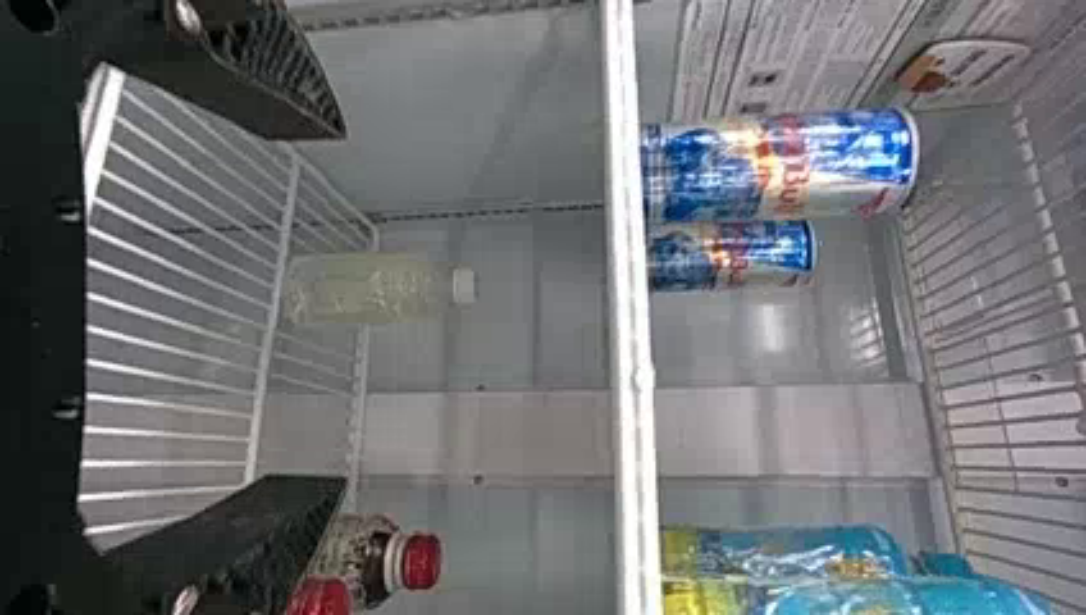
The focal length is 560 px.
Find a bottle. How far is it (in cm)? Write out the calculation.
Pixel: (367, 288)
Endpoints: (285, 289), (475, 289)
Size in the image = 475 - 285 = 190 px
Real size ~ 15.2 cm
Depth = focal length * real size / size in the image = 560 * 15.2 / 190 = 44.8 cm
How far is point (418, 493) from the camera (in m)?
0.570
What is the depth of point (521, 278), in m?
0.620
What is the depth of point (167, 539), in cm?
12.1
